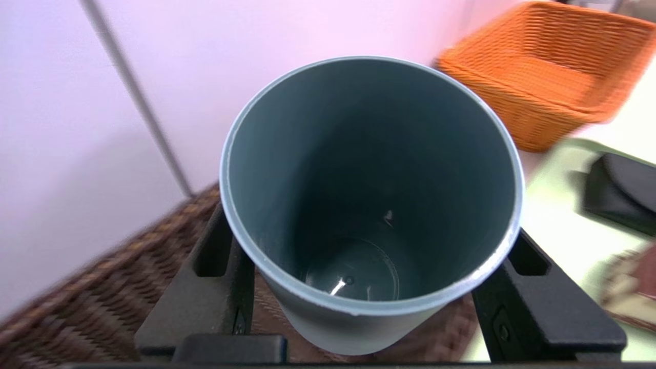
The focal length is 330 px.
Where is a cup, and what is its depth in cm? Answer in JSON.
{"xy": [372, 180], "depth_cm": 13.6}
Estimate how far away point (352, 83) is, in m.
0.102
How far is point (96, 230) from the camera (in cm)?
20.6
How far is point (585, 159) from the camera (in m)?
0.400
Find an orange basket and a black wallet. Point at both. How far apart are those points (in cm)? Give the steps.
Orange basket: pixel (552, 63), depth ≈ 55.5 cm
Black wallet: pixel (620, 180), depth ≈ 33.0 cm
Offset across the image ≈ 22.0 cm
Depth offset = 55.5 - 33.0 = 22.5 cm
Total distance = sqrt(offset across the image^2 + depth offset^2) = sqrt(22.0^2 + 22.5^2) = 31.5 cm
